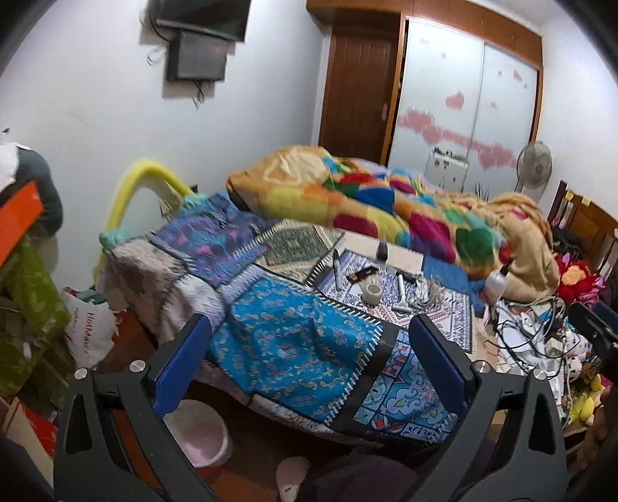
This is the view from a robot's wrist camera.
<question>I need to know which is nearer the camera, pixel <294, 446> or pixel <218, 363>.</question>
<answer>pixel <218, 363></answer>
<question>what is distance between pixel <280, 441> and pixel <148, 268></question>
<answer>24 inches</answer>
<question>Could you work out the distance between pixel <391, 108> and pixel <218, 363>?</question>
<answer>93 inches</answer>
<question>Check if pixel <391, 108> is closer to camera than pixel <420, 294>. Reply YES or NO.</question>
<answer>NO</answer>
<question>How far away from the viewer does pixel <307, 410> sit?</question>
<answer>13 inches</answer>
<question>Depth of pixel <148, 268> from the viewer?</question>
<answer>15 inches</answer>
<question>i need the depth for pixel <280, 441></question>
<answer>21 inches</answer>
